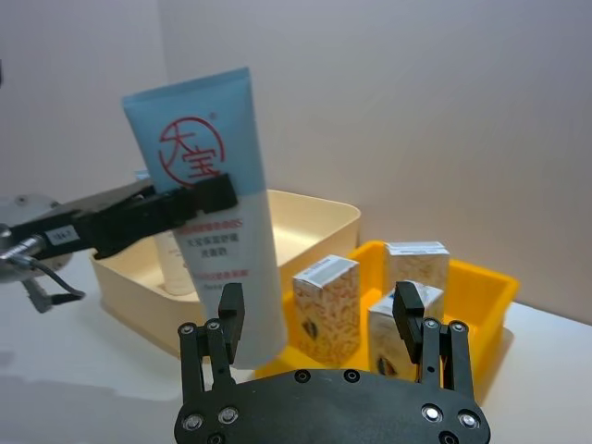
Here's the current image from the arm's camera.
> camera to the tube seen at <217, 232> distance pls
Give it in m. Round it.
0.21 metres
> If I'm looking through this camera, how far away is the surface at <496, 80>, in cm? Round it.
41 centimetres
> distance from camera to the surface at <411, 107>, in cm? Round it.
48 centimetres
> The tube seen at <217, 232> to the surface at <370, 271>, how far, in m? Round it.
0.31 metres
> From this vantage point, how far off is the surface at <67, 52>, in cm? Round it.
66 centimetres
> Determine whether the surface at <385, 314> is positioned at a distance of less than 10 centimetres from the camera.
Nope
